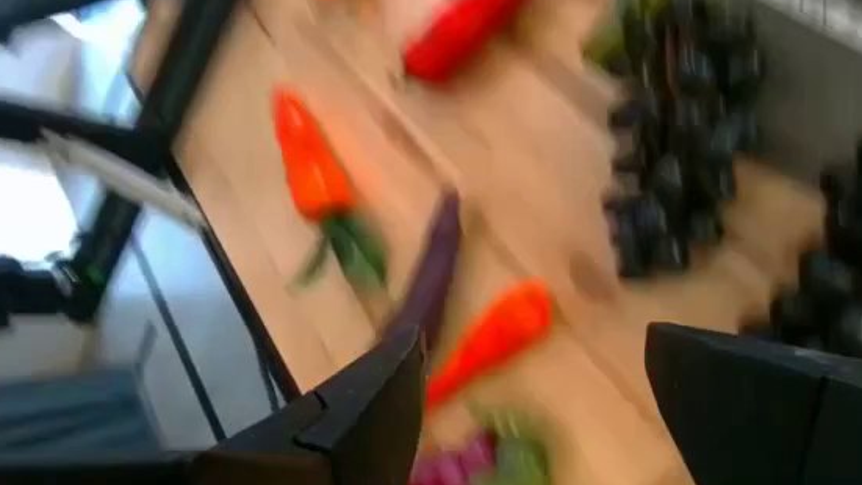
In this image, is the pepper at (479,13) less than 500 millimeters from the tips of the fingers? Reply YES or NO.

YES.

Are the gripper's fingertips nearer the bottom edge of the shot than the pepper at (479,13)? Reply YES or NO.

YES.

